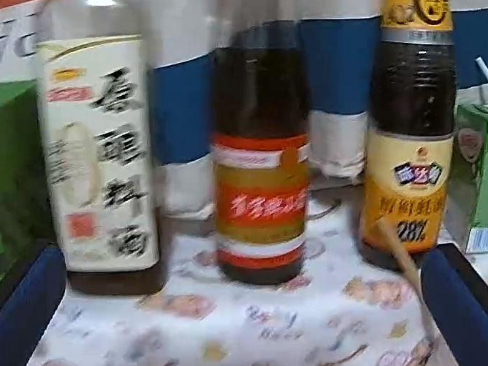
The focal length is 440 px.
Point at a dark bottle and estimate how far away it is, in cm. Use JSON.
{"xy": [260, 95], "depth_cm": 25.5}
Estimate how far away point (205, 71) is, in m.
0.270
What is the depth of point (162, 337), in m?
0.236
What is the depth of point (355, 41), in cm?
28.0
